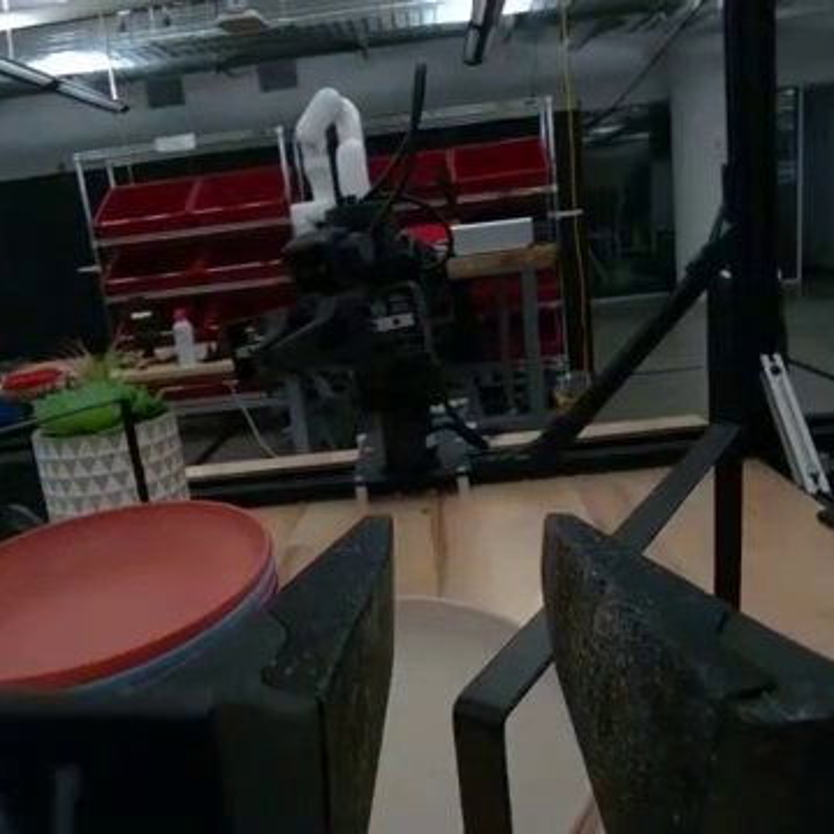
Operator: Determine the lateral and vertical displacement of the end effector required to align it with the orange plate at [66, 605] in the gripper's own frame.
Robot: 214 mm left, 193 mm down
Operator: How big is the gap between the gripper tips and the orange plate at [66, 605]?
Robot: 400 mm
